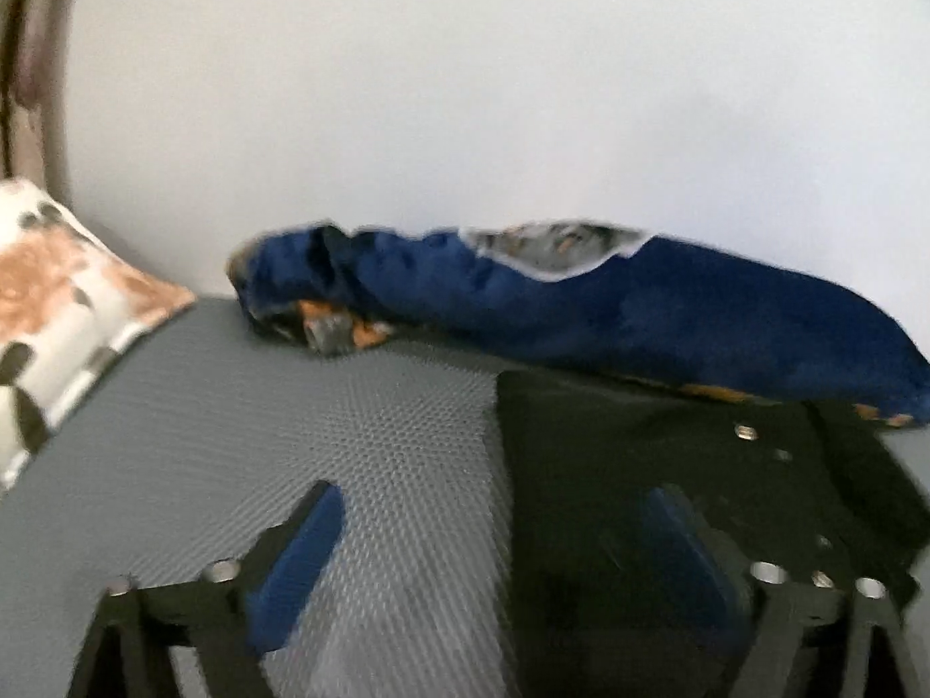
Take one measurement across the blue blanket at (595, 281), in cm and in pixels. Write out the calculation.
Actual span ~ 10.8 cm
Edge pixels: (584, 373), (602, 223)
Span in the image = sqrt((602 - 584)**2 + (373 - 223)**2) = 151 px
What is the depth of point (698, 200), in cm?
29.7
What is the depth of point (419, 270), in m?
0.270
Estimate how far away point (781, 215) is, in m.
0.287
